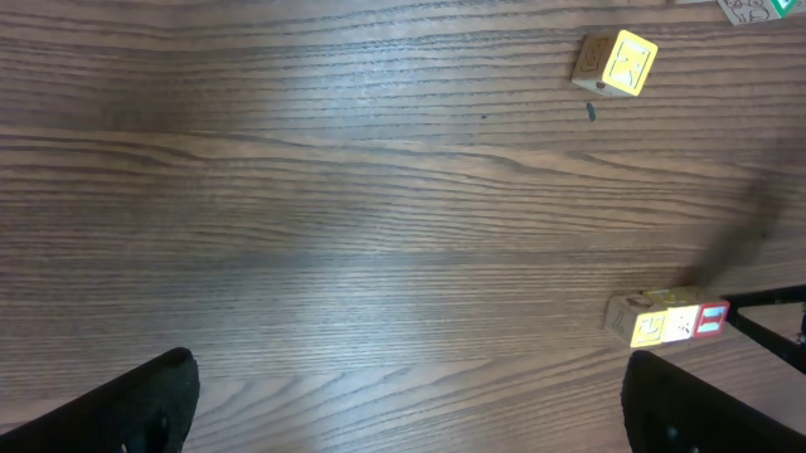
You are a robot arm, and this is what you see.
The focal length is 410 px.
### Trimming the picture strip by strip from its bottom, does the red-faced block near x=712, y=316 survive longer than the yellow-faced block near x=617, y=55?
no

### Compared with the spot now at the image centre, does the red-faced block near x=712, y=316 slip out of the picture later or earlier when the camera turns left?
earlier

